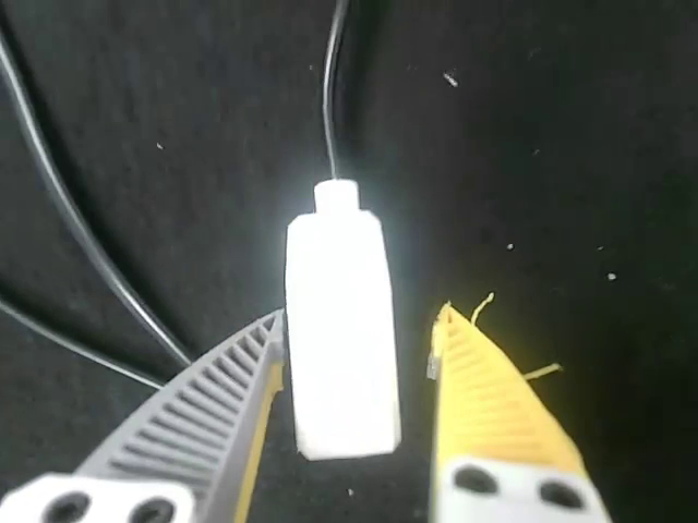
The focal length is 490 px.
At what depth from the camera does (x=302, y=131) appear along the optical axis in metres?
0.116

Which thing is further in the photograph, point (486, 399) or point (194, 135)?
point (194, 135)

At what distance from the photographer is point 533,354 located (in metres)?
0.122

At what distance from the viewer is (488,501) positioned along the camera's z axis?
0.071m

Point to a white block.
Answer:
(338, 332)

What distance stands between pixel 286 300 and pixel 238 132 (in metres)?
0.041

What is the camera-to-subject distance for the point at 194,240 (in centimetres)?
11.8

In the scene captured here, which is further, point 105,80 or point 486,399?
point 105,80

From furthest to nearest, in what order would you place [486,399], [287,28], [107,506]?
[287,28]
[486,399]
[107,506]

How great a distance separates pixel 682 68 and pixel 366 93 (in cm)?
7.5

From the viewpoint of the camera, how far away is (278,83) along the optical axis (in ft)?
0.377

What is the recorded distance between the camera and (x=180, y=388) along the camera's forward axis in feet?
0.313

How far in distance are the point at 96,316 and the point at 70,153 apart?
0.039 m

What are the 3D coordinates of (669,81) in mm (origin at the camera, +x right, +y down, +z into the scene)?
(78, -41, 116)

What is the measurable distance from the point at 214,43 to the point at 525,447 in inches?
4.11

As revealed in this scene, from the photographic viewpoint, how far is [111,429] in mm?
121

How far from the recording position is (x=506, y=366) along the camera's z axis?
0.101 m

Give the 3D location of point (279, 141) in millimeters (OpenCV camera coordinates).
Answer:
(-13, -27, 116)
